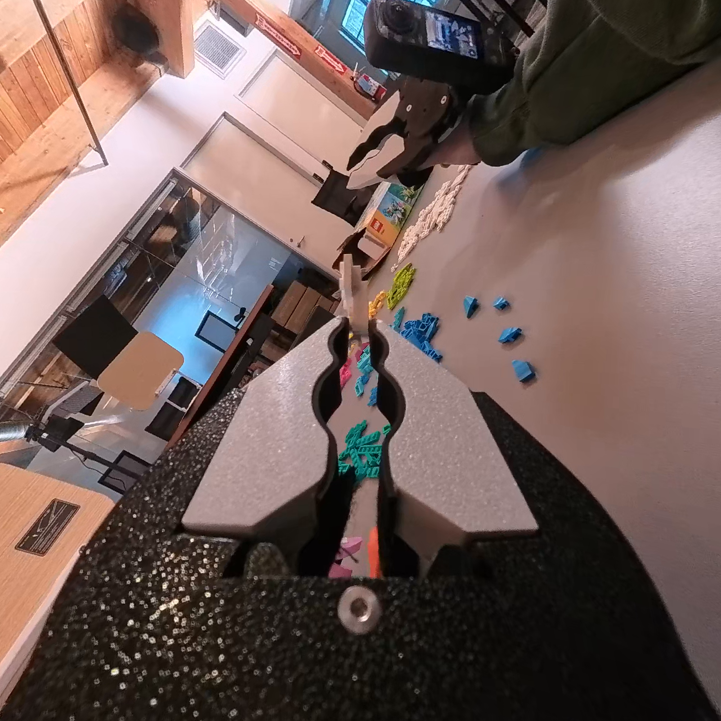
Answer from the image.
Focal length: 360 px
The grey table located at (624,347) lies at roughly 0.151 metres from the camera.
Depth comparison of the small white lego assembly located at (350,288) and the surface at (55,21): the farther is the surface at (55,21).
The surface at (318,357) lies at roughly 0.108 metres from the camera.
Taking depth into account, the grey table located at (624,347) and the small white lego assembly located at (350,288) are 0.116 metres apart.
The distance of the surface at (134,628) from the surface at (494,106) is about 0.394 metres.
